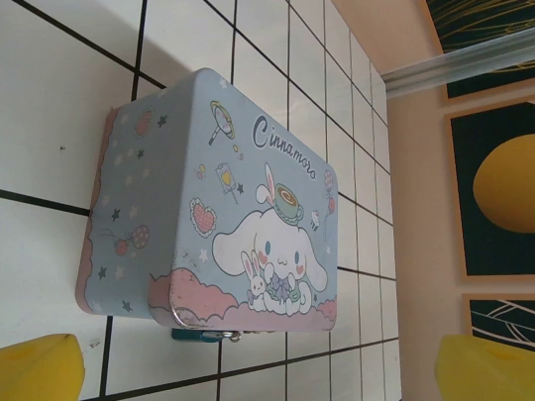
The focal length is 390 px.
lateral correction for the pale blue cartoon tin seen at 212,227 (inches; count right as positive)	-0.9
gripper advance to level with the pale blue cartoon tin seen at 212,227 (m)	0.097
